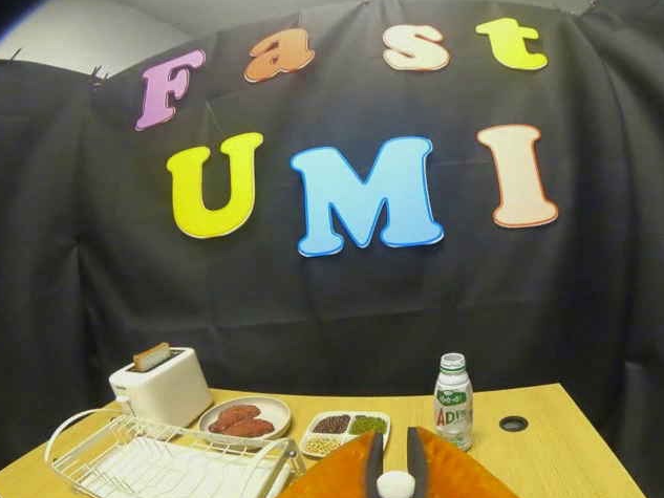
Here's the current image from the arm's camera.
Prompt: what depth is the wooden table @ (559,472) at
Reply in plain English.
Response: From the lens, the wooden table @ (559,472) is about 0.310 m away.

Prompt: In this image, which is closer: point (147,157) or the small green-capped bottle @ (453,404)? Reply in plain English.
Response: Between point (147,157) and the small green-capped bottle @ (453,404), the lens is nearest to the small green-capped bottle @ (453,404).

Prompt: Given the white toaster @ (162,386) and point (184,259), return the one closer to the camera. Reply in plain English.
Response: Of the white toaster @ (162,386) and point (184,259), nearest the camera position is the white toaster @ (162,386).

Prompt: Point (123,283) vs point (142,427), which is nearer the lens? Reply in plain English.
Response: Between point (123,283) and point (142,427), the one more in the foreground is point (142,427).

